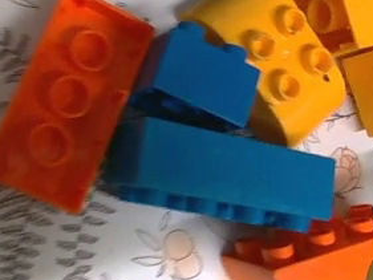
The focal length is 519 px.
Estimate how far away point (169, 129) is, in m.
0.144
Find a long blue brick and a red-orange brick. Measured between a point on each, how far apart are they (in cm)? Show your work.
Long blue brick: at (223, 170), depth ≈ 14.8 cm
Red-orange brick: at (66, 97), depth ≈ 15.7 cm
Difference in the image plane ≈ 5.0 cm
Depth difference = 15.7 - 14.8 = 0.9 cm
Distance = √(difference in the image plane² + depth difference²) = √(5.0² + 0.9²) = 5.1 cm
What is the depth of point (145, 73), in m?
0.158
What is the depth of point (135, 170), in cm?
14.2
